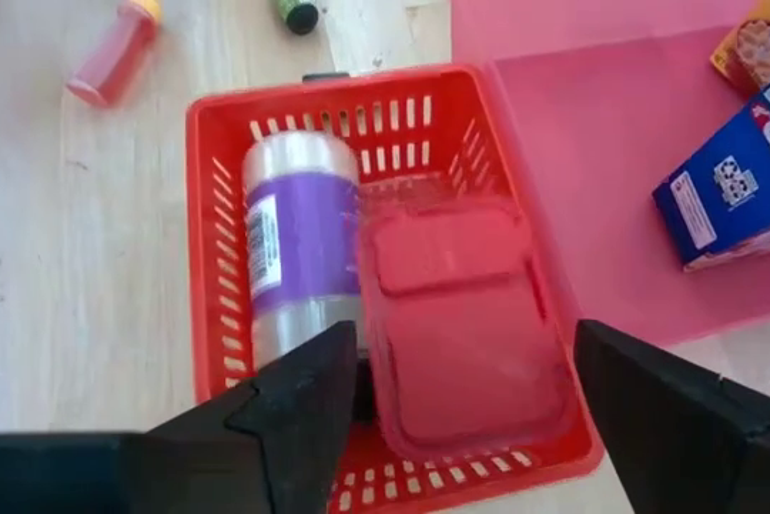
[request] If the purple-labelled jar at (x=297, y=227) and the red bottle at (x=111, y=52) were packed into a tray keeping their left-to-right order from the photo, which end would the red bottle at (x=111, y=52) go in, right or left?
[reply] left
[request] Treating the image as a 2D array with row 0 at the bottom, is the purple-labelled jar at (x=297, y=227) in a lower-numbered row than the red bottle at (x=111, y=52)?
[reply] yes
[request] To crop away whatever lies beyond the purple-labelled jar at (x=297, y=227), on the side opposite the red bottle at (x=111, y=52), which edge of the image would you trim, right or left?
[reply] right
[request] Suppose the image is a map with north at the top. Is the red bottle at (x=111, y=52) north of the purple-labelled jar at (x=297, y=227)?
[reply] yes
